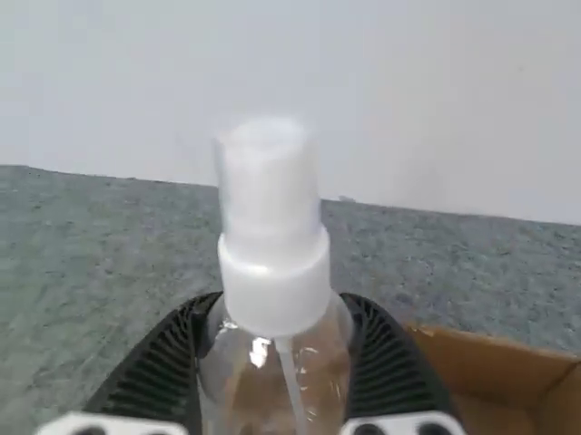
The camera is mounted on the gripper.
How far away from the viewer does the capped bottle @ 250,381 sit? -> 104 millimetres
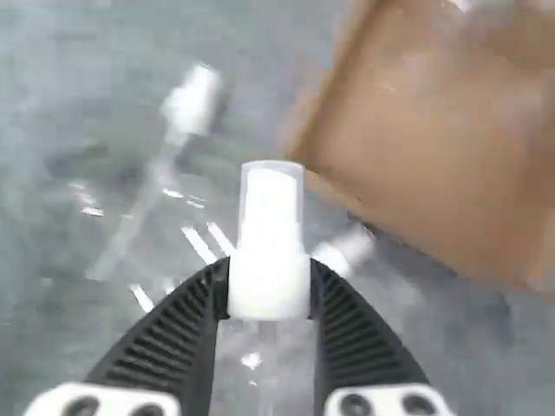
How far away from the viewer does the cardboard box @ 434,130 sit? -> 287 millimetres
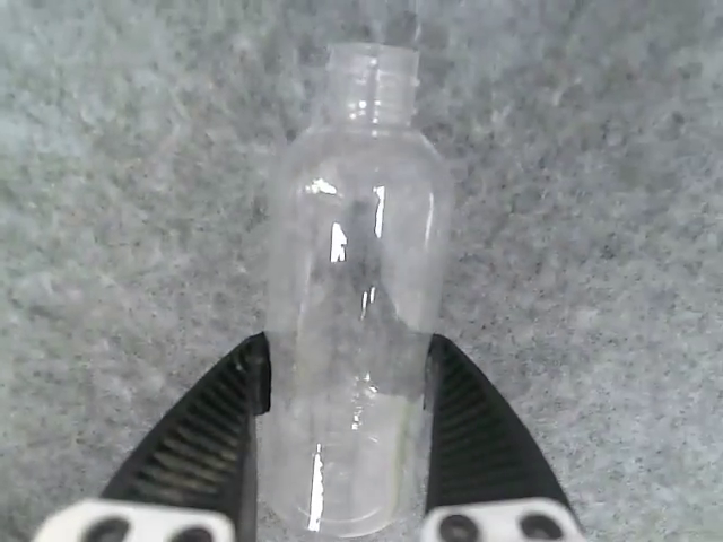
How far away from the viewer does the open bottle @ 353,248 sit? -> 128 millimetres
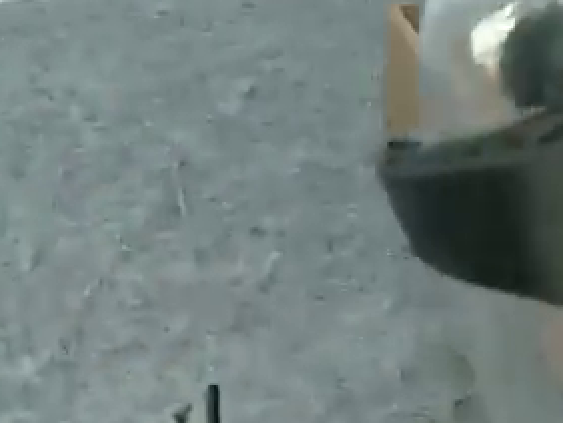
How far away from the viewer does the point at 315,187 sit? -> 305 millimetres
